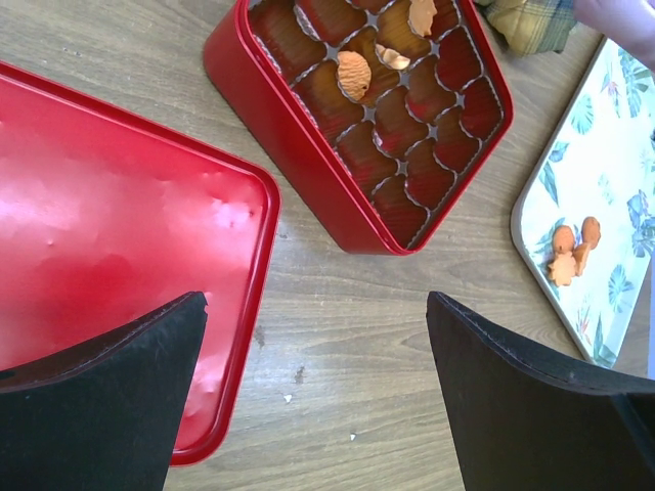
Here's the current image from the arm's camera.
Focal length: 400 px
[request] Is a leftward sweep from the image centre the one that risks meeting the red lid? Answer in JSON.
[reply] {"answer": "yes"}
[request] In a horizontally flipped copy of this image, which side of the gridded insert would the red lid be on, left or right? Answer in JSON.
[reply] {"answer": "right"}
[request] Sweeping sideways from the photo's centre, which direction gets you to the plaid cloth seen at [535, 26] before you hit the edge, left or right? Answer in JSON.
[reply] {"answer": "right"}
